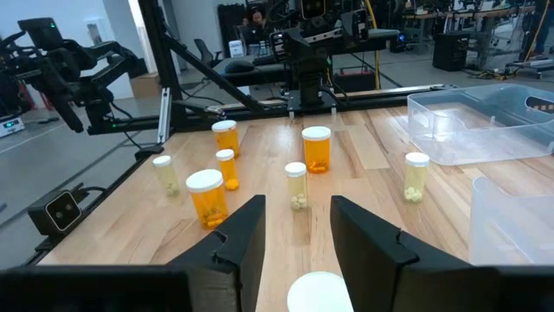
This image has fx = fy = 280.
**Provide the 3D position vector of the bottle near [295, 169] in the camera's frame, axes x right, y down, z forward, in cm.**
2.5, 1.3, 35.1

